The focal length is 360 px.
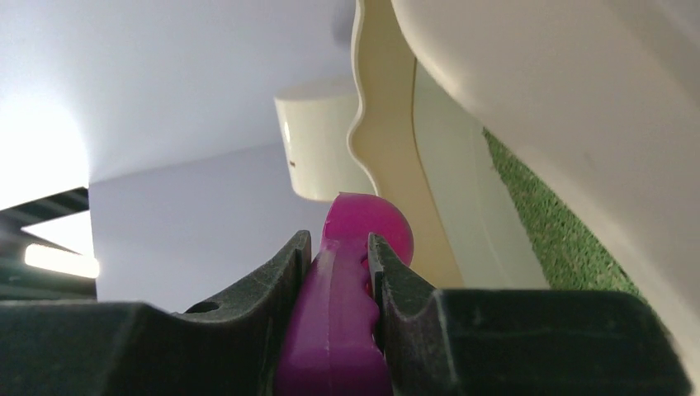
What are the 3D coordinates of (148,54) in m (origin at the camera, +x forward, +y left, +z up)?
(0.614, 0.359, 0.246)

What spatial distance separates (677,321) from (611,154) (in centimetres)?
4.7

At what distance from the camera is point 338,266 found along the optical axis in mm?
126

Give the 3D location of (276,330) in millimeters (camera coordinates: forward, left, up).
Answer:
(79, 18, -30)

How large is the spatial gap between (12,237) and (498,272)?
7.269ft

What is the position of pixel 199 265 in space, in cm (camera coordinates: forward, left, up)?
(98.6, 43.5, -19.1)

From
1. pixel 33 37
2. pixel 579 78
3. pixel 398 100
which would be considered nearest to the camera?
pixel 579 78

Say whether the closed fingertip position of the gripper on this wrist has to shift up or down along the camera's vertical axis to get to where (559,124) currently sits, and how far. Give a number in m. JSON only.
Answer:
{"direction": "up", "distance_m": 0.041}

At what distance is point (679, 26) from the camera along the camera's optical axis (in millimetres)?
102

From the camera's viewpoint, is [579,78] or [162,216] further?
[162,216]

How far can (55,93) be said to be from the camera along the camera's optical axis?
0.66 m

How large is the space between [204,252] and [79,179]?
1.374 feet

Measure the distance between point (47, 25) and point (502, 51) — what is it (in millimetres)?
667

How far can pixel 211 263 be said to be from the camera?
98.7 cm

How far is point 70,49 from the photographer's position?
1.852 ft

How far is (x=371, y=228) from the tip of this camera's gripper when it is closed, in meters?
0.03

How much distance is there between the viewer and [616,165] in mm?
102

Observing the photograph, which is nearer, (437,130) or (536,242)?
(536,242)

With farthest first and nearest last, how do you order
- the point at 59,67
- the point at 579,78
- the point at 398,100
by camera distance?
the point at 59,67, the point at 398,100, the point at 579,78

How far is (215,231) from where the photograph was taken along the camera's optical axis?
3.314 feet

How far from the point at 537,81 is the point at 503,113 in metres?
0.01

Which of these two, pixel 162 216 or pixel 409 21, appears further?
pixel 162 216

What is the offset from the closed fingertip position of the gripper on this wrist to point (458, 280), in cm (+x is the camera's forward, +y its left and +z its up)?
(19.5, -10.4, -6.2)

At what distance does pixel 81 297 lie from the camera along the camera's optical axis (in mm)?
2358

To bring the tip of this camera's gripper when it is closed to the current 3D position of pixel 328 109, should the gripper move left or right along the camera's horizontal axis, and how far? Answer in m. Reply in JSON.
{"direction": "left", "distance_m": 0.036}

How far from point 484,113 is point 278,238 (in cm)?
92.9

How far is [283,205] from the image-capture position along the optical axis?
3.378 feet
